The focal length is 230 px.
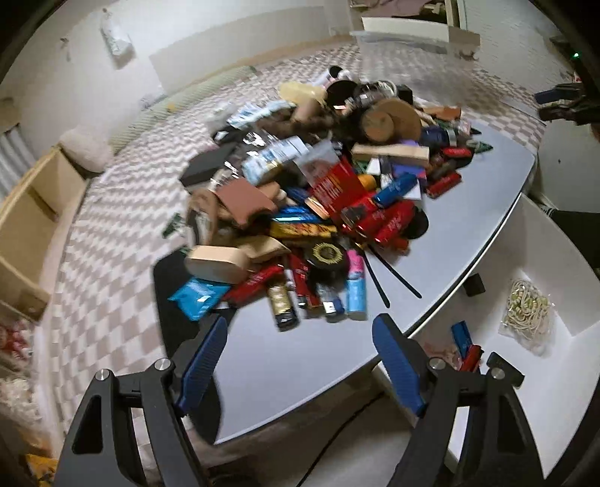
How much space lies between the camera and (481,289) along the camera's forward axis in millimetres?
232

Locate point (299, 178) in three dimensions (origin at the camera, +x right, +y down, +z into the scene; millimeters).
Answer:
(3, -110, 314)

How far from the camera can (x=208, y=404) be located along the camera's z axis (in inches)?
7.39

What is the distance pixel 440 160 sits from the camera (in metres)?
0.303

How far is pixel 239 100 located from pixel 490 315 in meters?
1.012

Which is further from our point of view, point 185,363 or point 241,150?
point 241,150

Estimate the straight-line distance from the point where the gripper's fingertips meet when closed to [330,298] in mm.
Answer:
101

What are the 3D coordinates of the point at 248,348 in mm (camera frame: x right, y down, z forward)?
(-50, 95, 219)

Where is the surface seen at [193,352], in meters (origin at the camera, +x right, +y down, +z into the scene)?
(-0.040, 0.037, 0.076)

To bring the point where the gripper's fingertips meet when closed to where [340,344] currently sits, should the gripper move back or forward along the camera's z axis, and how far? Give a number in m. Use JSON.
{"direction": "forward", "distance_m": 0.078}

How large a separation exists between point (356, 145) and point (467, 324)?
0.318 m

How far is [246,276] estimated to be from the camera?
0.842 feet

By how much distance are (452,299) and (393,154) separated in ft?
0.727

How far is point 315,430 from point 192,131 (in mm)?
914

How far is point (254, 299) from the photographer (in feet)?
0.824

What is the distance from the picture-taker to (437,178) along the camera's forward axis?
285 mm

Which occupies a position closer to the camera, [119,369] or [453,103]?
[119,369]

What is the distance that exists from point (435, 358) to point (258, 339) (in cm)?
18.6

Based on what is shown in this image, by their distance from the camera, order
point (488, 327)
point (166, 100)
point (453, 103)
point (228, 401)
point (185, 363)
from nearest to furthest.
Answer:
point (185, 363) < point (228, 401) < point (488, 327) < point (453, 103) < point (166, 100)

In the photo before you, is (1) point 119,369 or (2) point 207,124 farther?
(2) point 207,124

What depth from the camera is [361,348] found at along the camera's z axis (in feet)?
0.664

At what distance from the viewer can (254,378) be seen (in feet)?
0.658

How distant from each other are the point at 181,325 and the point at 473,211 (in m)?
0.413

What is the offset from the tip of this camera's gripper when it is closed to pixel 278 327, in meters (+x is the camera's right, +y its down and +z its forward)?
(-0.019, 0.037, 0.091)

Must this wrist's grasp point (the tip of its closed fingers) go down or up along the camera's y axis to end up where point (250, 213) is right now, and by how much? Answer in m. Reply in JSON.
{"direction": "up", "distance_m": 0.080}

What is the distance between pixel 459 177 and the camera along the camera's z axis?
27.4 cm

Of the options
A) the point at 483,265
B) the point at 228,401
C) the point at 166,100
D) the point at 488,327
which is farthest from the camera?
the point at 166,100
